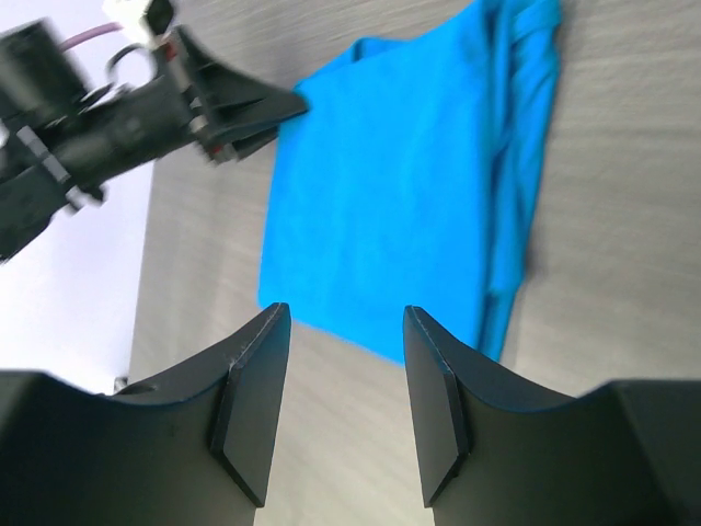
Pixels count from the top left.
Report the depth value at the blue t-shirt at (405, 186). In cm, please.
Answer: The distance between the lens and the blue t-shirt at (405, 186) is 27.1 cm.
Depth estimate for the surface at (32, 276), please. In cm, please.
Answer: Relative to the camera, the surface at (32, 276) sits at a depth of 67.3 cm.
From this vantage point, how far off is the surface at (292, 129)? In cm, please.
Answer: The camera sees the surface at (292, 129) at a depth of 36.5 cm.
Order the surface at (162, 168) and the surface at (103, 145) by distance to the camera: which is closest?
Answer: Comparing the surface at (162, 168) and the surface at (103, 145), the smaller distance from the camera belongs to the surface at (103, 145).
